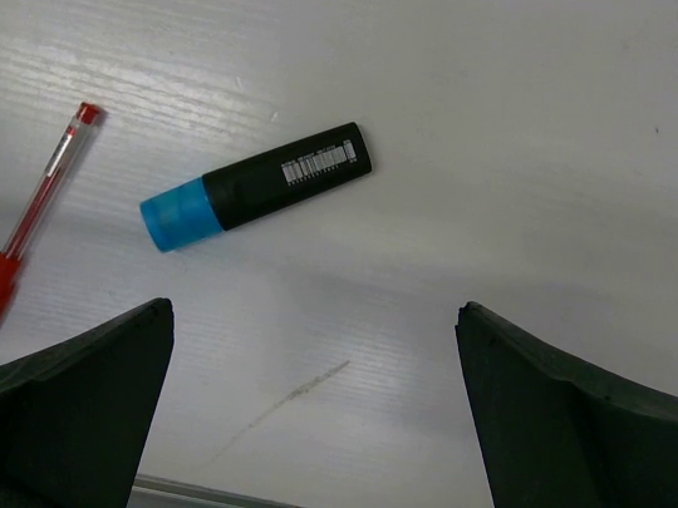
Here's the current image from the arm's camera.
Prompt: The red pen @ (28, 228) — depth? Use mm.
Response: 233

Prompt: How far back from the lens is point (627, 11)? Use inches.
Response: 8.5

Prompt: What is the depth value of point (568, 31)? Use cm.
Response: 21.7

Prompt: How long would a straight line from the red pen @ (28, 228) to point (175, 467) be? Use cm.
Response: 14.3

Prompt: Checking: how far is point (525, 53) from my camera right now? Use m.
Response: 0.218

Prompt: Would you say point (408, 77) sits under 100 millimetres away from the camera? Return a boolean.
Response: false

